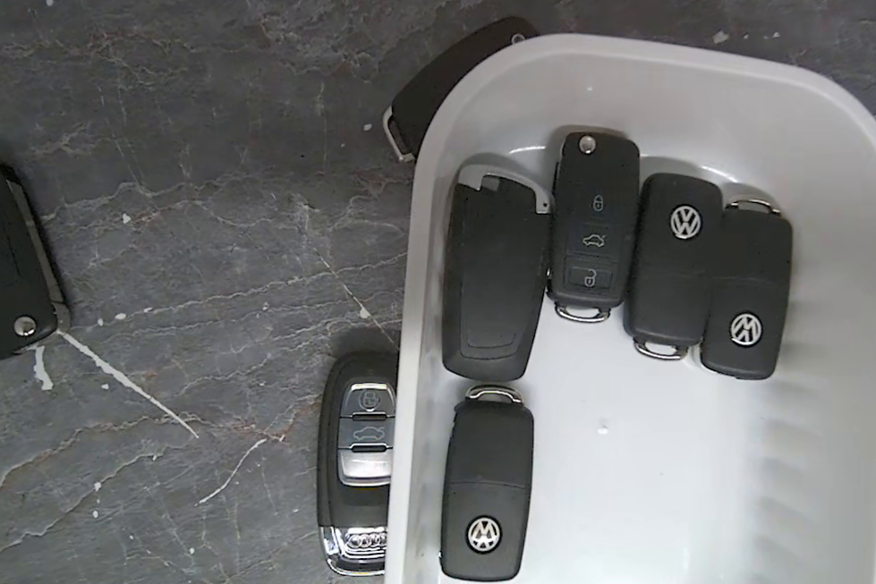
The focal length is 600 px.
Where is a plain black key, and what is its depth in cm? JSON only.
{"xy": [681, 199], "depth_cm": 23.5}
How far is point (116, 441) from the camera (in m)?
0.23
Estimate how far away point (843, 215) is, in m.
0.22
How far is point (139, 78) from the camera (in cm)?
22.7
